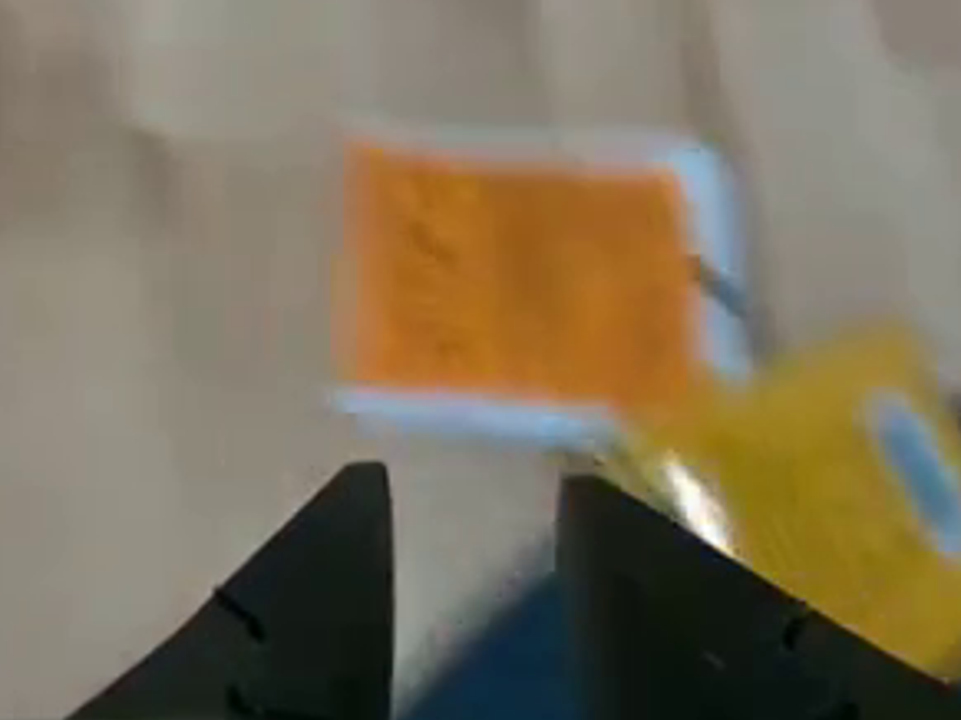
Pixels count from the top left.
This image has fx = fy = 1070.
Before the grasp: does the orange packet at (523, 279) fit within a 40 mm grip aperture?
Nope.
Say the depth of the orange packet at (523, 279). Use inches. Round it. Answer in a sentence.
Looking through the camera, the orange packet at (523, 279) is about 8 in away.
